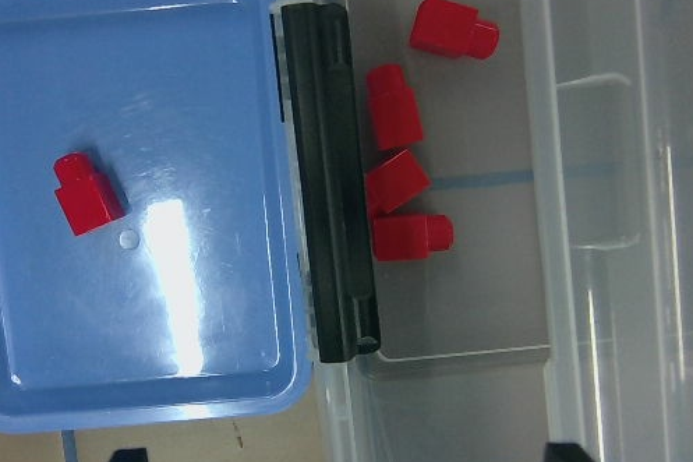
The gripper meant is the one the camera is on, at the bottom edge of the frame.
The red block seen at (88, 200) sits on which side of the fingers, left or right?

Left.

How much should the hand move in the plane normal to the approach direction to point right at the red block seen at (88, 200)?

Left 16.3 cm, up 4.2 cm.

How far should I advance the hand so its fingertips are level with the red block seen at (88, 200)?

31.4 cm.

